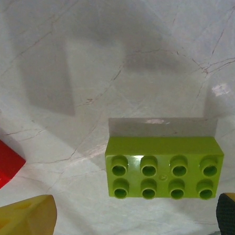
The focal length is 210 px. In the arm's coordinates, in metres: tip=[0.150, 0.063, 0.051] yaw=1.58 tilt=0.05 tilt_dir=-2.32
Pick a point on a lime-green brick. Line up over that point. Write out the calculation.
Lime-green brick: at (163, 167)
Going straight down, the gripper lands at: (138, 172)
Error right in the image ≈ 0.014 m
Error up in the image ≈ 0.003 m
Image right, in the arm's axes = (cos(yaw), sin(yaw)) = (cos(1.58), sin(1.58)) = (-0.009, 1.000)
Image up, in the arm's axes = (-sin(yaw), cos(yaw)) = (-1.000, -0.009)
Move = error right × image right + error up × image up = 0.014 × (-0.009, 1.000) + 0.003 × (-1.000, -0.009) = (-0.003, 0.014) m
New position = tip + move = (0.150, 0.063) + (-0.003, 0.014) = (0.147, 0.077) m
Distance to move = √((-0.003)² + 0.014²) = 0.014 m
Lined up already (within 0.02 m)? 0.014 < 0.02, so yes
